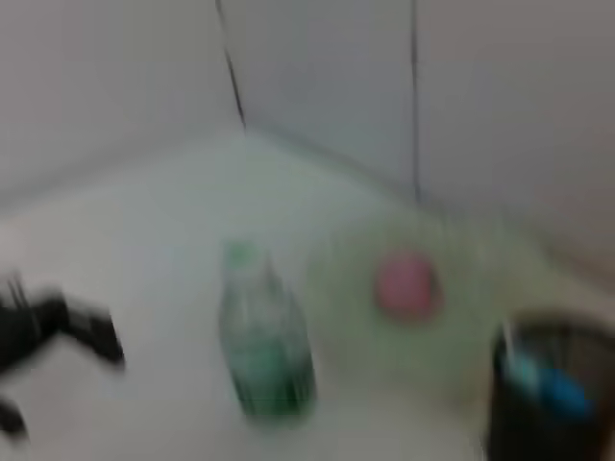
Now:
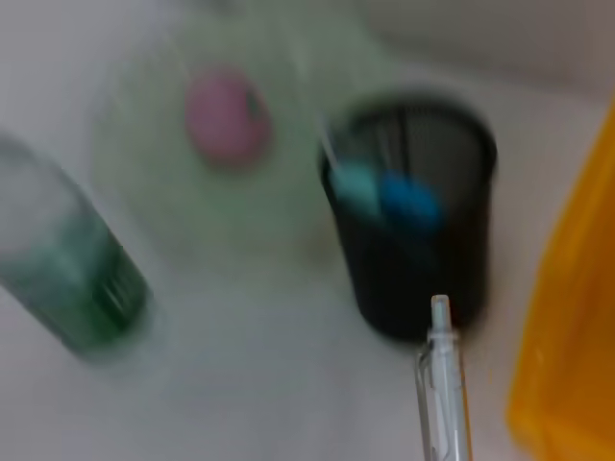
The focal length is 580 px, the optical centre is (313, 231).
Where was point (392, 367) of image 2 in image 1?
out of view
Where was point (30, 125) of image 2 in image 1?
[235, 231]
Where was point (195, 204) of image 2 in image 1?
[357, 336]
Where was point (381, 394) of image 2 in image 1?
out of view
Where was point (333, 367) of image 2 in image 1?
out of view
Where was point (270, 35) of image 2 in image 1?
[448, 208]
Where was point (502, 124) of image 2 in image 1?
out of view
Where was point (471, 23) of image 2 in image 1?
out of view
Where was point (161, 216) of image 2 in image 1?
[326, 337]
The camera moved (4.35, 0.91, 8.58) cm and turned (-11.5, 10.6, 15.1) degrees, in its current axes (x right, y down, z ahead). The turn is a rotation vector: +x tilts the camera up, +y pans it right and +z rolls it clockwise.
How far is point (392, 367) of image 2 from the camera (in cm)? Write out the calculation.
Match in image 1: out of view, so can't triangulate
Estimated depth ≈ 34.4 cm
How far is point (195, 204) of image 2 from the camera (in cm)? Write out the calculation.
Match in image 1: (357, 336)
Lens distortion: small
Without the rotation = (357, 336) rotated by (11.5, -10.6, -15.1) degrees = (261, 219)
Parallax in x = 261 - 195 = 66 px
Pixels from centre = 261 - 313 = -52 px
Depth = (focal length × move right - pixels from centre × move ahead) / parallax = (580 × 4.35 - (-52) × 8.58) / 66 = (2523 - (-446.16)) / 66 = 2969.16 / 66 = 45.0 cm
